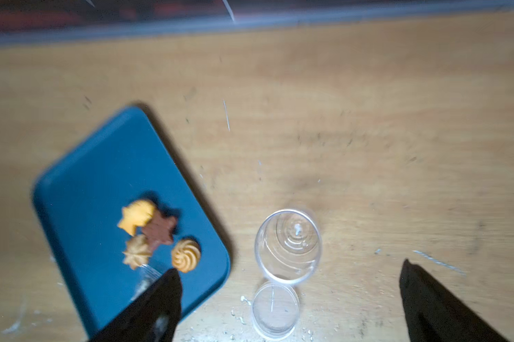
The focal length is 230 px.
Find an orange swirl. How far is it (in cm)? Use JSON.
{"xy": [186, 253], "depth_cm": 32.8}
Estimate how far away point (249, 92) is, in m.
0.384
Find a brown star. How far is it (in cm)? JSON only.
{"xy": [159, 227], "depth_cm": 33.5}
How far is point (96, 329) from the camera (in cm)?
33.3
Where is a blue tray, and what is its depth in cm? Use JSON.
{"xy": [120, 167], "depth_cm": 37.9}
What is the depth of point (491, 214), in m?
0.310
